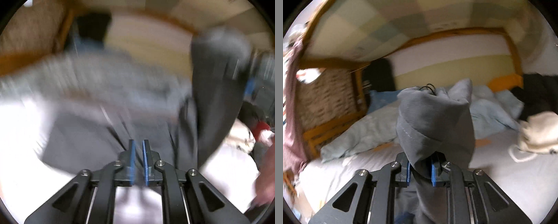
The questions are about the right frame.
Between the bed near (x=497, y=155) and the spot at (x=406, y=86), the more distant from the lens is the spot at (x=406, y=86).
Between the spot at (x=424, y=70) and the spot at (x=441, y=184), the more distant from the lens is the spot at (x=424, y=70).
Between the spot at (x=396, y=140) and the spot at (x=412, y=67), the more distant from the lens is the spot at (x=412, y=67).
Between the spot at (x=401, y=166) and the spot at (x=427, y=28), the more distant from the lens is the spot at (x=427, y=28).
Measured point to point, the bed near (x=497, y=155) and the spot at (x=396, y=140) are 0.614 meters apart.
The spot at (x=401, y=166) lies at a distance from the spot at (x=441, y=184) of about 0.034 meters.
